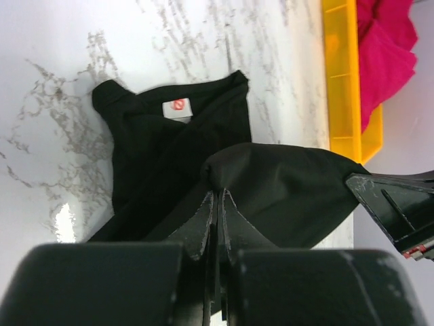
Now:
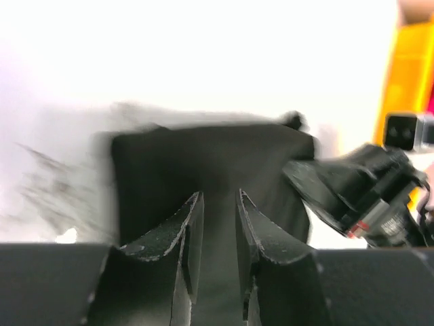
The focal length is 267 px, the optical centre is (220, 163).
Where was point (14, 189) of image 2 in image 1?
[27, 92]
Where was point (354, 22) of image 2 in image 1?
out of view
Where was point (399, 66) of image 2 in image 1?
[330, 19]
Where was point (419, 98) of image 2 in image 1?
[351, 39]
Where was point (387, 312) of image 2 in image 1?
on the gripper
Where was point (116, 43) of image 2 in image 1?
out of view
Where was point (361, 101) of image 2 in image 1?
[302, 50]
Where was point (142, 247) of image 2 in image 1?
on the gripper
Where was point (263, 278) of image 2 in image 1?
on the gripper
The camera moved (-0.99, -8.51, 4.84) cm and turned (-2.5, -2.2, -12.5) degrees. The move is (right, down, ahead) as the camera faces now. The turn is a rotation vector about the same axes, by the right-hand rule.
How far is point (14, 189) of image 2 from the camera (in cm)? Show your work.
Match in image 1: (27, 92)
Lens distortion: small
Without the rotation = (27, 92) rotated by (2.5, 2.2, 12.5) degrees = (60, 43)
Parallax in y = 43 - 189 = -146 px
Pixels from centre = 43 - 163 = -120 px
Depth = (focal length × move down - pixels from centre × move ahead) / parallax = (267 × (-8.51) - (-120) × 4.84) / (-146) = (-2272.17 - (-580.8)) / (-146) = -1691.37 / (-146) = 11.6 cm
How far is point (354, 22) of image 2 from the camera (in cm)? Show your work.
Match in image 1: out of view, so can't triangulate
Depth ≈ 32.4 cm
